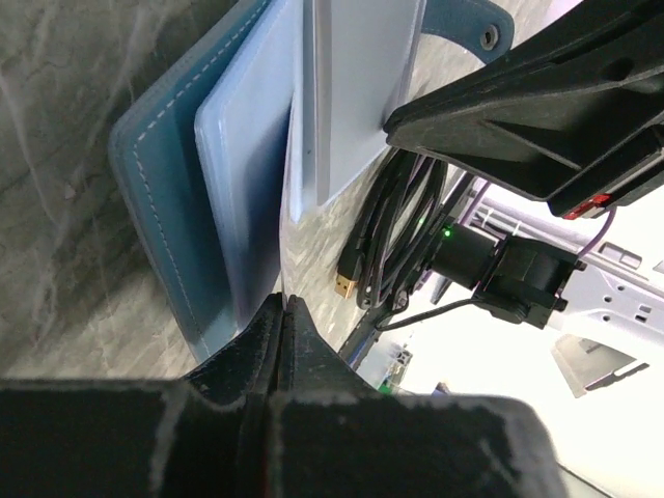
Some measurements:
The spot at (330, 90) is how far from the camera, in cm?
14.0 centimeters
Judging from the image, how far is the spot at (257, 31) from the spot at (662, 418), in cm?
271.9 centimeters
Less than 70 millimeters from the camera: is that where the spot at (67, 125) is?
no
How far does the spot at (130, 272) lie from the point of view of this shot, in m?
0.125 meters
